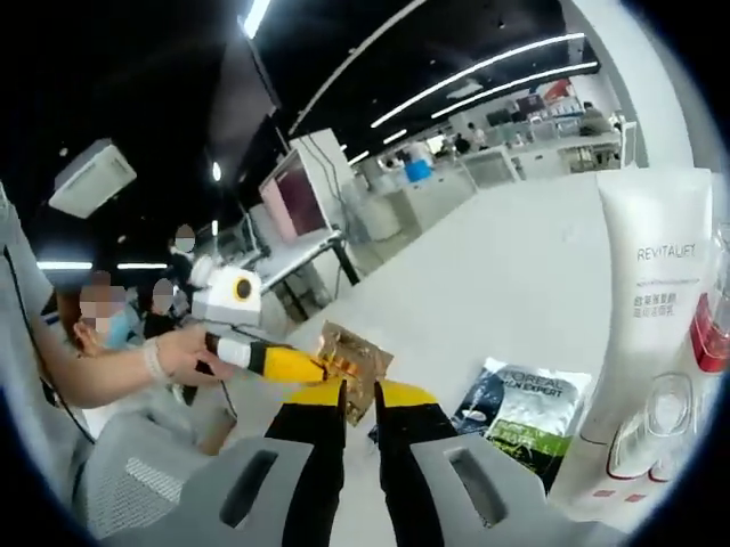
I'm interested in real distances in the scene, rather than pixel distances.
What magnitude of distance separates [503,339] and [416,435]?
228 mm

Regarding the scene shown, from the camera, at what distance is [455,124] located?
4.034m

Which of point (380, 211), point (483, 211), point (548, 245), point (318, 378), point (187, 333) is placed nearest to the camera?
point (318, 378)

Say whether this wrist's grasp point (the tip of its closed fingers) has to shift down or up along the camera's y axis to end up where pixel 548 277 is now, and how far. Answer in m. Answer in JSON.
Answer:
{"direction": "up", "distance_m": 0.052}

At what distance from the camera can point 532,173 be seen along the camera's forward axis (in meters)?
1.624

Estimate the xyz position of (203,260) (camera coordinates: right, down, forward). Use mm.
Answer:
(-179, -17, 234)

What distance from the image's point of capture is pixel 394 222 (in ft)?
11.712

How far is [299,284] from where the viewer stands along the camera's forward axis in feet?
6.631

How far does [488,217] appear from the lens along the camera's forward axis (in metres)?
0.606

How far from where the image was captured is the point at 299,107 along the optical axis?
10.704 feet

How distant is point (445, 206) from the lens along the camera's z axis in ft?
8.262

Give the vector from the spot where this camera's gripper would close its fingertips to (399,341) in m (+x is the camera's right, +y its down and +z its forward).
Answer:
(0.044, 0.039, 0.204)

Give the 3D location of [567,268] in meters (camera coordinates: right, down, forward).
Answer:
(0.309, -0.010, 0.264)

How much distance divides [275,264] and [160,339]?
1.361 feet

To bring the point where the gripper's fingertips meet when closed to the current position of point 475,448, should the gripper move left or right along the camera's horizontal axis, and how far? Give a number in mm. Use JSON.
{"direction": "right", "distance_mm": 21}

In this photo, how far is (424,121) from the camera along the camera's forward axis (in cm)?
425.9

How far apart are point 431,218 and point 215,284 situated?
2.849 meters

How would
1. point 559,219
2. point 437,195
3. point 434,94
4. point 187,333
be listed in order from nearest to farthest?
point 187,333 → point 559,219 → point 437,195 → point 434,94

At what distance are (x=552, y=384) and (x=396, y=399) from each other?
17.8 centimetres

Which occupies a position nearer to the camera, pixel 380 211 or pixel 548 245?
pixel 548 245

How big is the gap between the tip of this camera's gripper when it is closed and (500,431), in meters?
0.127

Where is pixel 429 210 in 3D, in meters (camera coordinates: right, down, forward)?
(0.820, -0.773, 2.744)

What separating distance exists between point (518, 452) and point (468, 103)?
554.8 cm

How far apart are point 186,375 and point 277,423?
0.261 meters

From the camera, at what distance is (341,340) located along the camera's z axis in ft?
0.575

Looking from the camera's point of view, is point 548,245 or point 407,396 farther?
point 548,245
